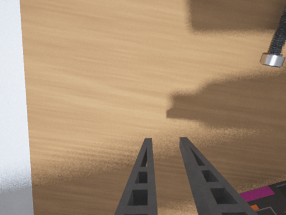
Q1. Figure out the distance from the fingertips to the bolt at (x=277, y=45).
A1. It's 0.090m.

